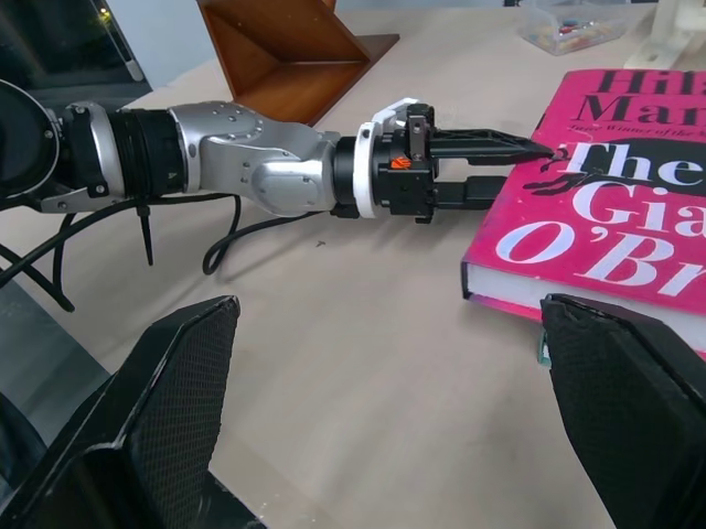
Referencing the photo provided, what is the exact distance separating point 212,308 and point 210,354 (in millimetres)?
11

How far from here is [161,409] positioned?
0.06 metres

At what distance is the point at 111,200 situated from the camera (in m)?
0.27

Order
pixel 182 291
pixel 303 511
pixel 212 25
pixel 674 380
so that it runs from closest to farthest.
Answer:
pixel 674 380
pixel 303 511
pixel 182 291
pixel 212 25

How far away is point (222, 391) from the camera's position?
8.9cm

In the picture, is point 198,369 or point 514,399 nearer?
point 198,369

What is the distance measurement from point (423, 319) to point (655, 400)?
22.6 cm

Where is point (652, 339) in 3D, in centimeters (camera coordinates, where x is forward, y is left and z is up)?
(6.9, -5.0, -1.2)

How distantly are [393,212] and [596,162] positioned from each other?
130 mm

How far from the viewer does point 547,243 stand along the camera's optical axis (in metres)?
0.23

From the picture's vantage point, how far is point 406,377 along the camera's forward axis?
0.26 m

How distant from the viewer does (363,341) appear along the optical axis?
0.938 feet

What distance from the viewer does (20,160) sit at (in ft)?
0.74

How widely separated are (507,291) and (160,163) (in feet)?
0.74

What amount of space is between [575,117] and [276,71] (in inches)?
19.44

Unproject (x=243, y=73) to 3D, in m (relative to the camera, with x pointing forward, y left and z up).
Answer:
(0.628, 0.152, 0.286)

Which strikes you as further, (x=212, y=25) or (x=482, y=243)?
(x=212, y=25)

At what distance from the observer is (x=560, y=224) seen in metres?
0.23

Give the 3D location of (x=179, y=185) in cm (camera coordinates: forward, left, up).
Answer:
(28.9, 11.3, 5.5)

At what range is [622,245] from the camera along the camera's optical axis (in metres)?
0.21

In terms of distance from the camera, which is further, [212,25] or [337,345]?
[212,25]

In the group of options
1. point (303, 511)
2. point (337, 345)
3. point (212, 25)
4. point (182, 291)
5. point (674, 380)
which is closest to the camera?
point (674, 380)

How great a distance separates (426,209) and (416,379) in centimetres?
11.3
